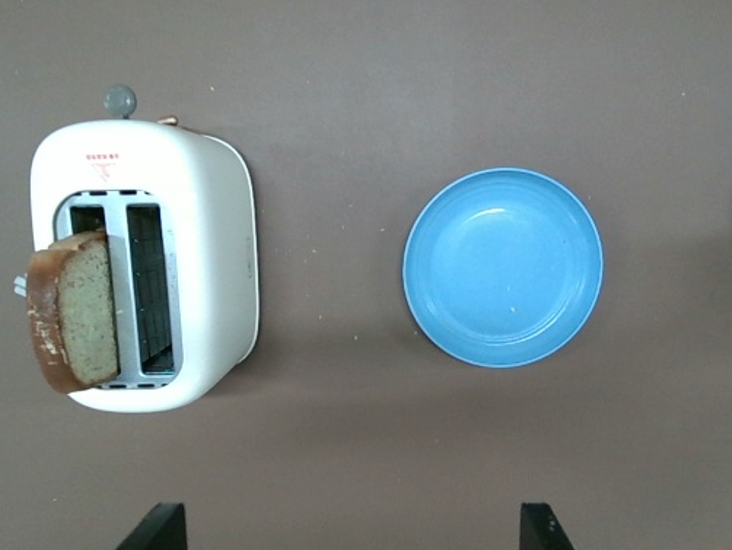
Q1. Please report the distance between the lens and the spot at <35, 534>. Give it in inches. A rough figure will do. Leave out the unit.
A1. 25

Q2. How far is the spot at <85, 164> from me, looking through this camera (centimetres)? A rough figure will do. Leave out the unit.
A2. 42

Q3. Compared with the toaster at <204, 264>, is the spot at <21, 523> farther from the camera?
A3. yes

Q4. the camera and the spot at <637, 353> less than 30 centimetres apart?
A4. no

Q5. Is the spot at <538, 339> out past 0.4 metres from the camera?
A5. yes

